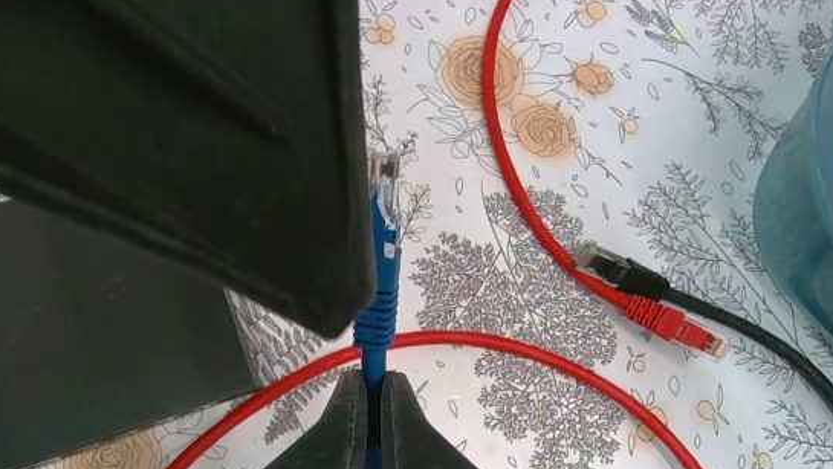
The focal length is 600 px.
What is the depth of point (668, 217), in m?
0.280
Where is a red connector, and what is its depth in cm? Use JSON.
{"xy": [665, 321], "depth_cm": 24.9}
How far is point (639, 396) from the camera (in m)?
0.262
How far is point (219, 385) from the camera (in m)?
0.222
